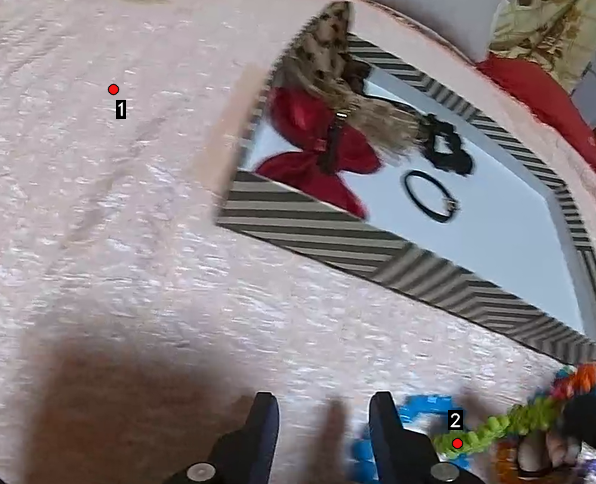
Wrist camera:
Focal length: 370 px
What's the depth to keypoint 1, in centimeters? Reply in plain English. Keypoint 1 appears at a camera distance of 19.3 centimetres.
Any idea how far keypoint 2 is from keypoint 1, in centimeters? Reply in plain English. The estimated distance from keypoint 1 to keypoint 2 is 26.1 centimetres.
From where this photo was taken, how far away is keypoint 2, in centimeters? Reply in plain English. Keypoint 2 is at a depth of 12.1 centimetres.
